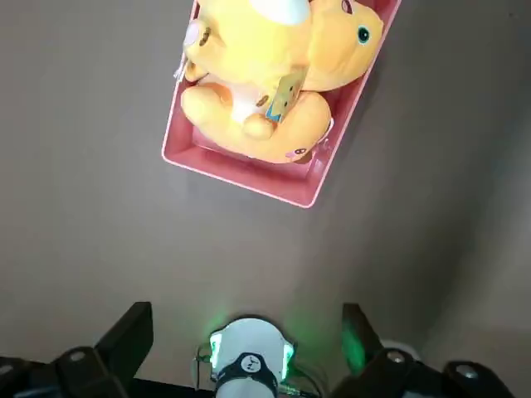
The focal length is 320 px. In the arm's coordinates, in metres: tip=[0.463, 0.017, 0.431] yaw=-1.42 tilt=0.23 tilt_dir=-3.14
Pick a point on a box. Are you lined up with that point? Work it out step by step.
Box: pixel (292, 182)
Where the gripper would land: (272, 156)
Error right in the picture ≈ 0.031 m
Error up in the picture ≈ -0.055 m
Picture right, in the arm's axes = (cos(yaw), sin(yaw)) = (cos(-1.42), sin(-1.42)) = (0.150, -0.989)
Picture up, in the arm's axes = (-sin(yaw), cos(yaw)) = (0.989, 0.150)
Move = error right × picture right + error up × picture up = 0.031 × (0.150, -0.989) + (-0.055) × (0.989, 0.150) = (-0.050, -0.039) m
Target = tip + move = (0.463, 0.017) + (-0.050, -0.039) = (0.413, -0.022) m
Distance to move = √((-0.050)² + (-0.039)²) = 0.063 m
Lined up (within 0.02 m)? 0.063 ≥ 0.02, so no
